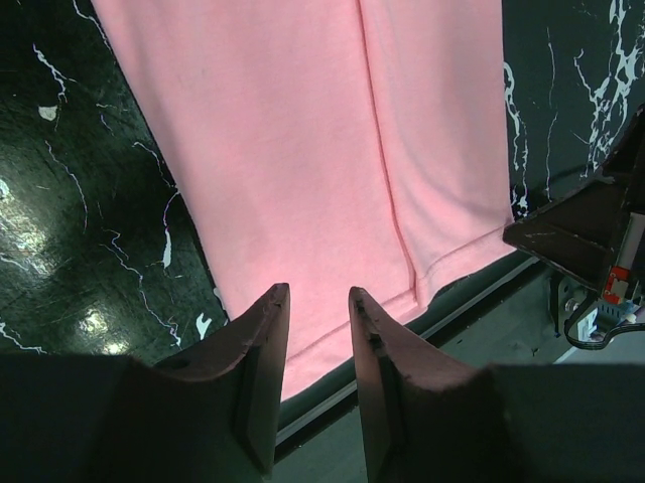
Camera-to-surface at 235,183 range? A rough figure will do.
Its depth is about 0.19 m.
Could you estimate how far the surface at 239,120 is from the camera? A rough figure will do.
Maybe 0.18 m.
distance camera the surface at 278,59
A rough figure will do.
Approximately 0.18 m.
Please tell me the depth of the surface at 465,292 as seen from the camera. A rough figure will do.
Somewhere near 0.31 m.
How far is the surface at 235,183 located from the surface at 102,351? A rough figure will do.
About 0.10 m.
